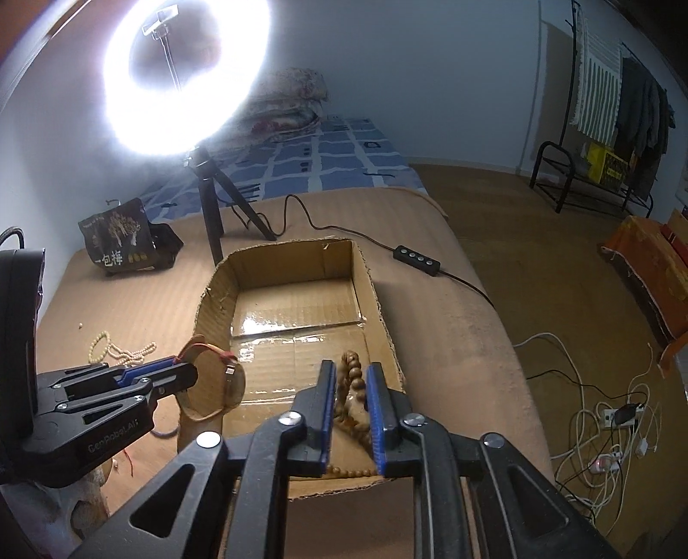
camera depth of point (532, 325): 67.8 cm
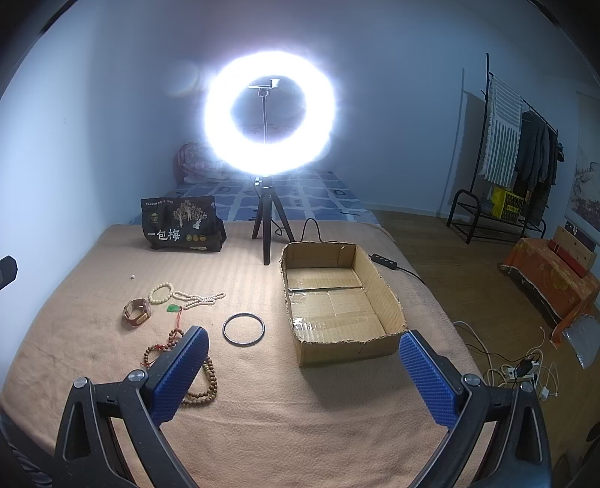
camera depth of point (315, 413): 25.2 cm
